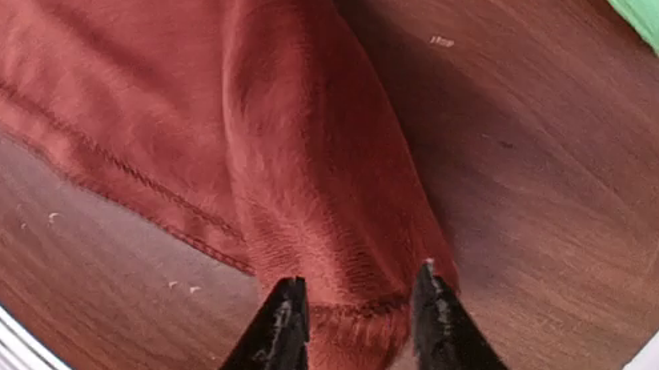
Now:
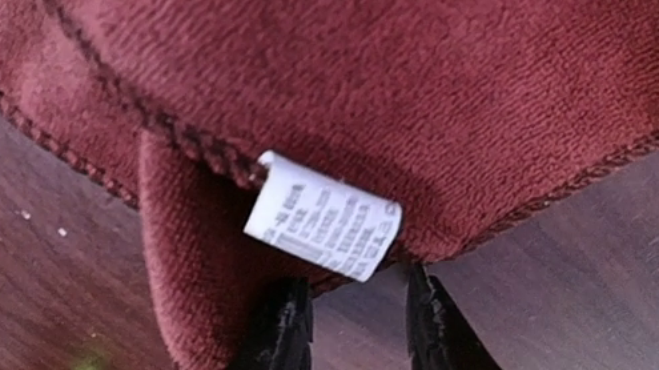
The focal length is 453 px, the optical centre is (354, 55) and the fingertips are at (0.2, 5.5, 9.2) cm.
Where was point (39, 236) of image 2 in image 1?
[180, 295]
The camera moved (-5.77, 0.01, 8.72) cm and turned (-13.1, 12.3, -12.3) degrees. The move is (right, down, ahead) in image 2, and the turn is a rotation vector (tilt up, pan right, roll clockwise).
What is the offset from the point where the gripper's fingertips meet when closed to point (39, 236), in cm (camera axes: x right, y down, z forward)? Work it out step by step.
Match in image 1: (180, 295)
Lens distortion: too large to triangulate
Depth by eye ≈ 9.4 cm
Right of the camera ≈ -8.4 cm
Down from the camera ≈ 4.8 cm
Offset = (right, down, depth) - fingertips = (-8.4, 4.8, 9.4) - (0.2, 5.5, 9.2) = (-8.6, -0.7, 0.2) cm
If I closed now, would that point be between the fingertips? no
